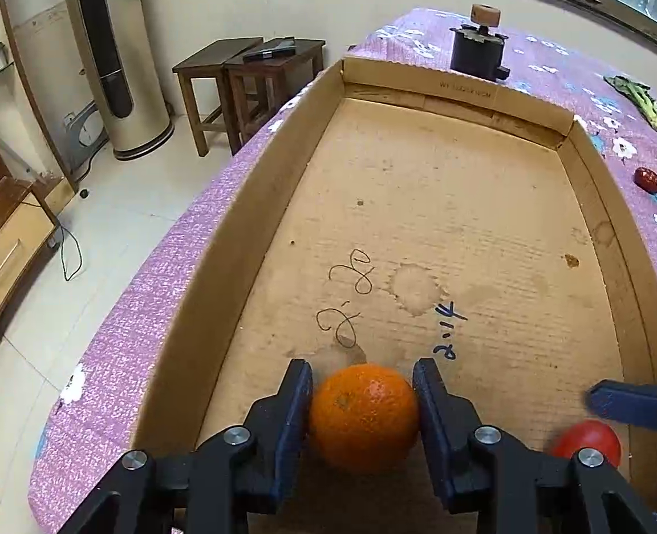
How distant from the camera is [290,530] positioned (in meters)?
0.10

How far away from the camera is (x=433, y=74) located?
23.6cm

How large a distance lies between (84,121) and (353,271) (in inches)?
81.41

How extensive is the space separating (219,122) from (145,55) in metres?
0.57

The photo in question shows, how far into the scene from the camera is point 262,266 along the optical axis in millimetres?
164

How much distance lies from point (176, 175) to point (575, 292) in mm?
1627

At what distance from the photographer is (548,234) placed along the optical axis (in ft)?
0.59

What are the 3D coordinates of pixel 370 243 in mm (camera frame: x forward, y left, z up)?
(172, -21, 12)

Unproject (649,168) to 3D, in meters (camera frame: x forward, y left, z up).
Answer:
(0.226, -0.311, 0.103)

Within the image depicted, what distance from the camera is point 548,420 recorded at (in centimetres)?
11.5

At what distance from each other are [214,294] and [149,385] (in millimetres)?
45

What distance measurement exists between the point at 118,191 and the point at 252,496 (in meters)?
1.76

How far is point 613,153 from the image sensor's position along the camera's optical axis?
248mm

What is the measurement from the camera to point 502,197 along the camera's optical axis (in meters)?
0.20

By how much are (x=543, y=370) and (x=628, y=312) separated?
70 mm

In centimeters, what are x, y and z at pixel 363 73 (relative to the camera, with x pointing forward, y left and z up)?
(24.8, -2.5, 15.3)

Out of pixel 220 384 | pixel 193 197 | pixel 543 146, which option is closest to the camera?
pixel 220 384

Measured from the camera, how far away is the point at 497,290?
0.509ft

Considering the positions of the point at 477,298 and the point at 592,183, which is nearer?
the point at 477,298

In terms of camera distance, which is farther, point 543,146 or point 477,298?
point 543,146

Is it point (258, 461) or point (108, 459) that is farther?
point (108, 459)

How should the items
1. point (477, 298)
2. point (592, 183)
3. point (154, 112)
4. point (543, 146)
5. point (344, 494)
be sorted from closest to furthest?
point (344, 494)
point (477, 298)
point (592, 183)
point (543, 146)
point (154, 112)

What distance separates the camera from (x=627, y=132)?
258 millimetres
